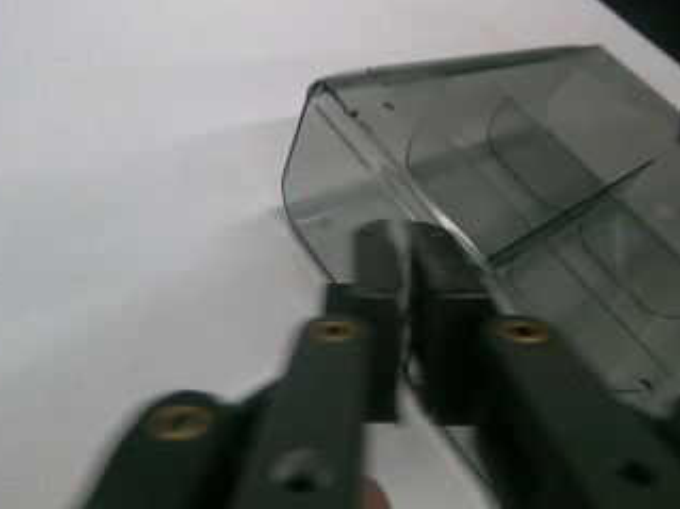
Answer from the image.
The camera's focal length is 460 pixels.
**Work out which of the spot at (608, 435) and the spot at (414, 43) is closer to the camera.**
The spot at (608, 435)

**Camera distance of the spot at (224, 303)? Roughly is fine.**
About 133 mm

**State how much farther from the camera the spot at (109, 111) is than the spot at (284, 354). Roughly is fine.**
About 31 mm

